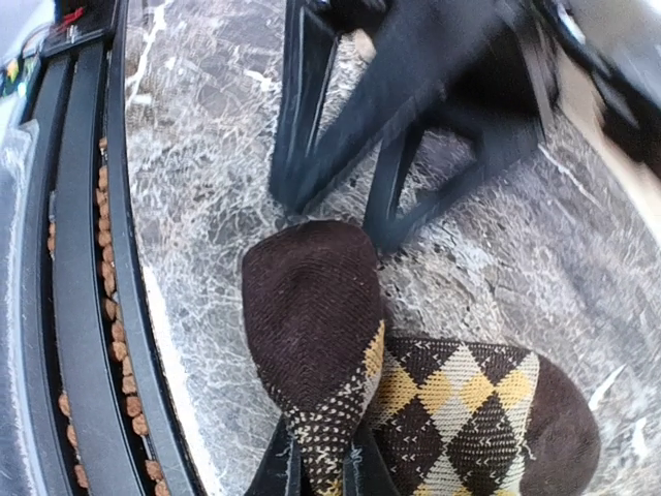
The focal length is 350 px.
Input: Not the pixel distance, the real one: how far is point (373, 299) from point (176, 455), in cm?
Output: Approximately 8 cm.
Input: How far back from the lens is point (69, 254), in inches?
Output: 5 in from the camera.
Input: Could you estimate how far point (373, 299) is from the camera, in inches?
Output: Roughly 3 in from the viewpoint.
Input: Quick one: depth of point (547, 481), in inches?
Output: About 3 in.
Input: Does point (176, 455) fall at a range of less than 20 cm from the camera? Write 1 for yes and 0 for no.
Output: 1
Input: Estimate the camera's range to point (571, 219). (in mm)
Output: It's 159 mm away.
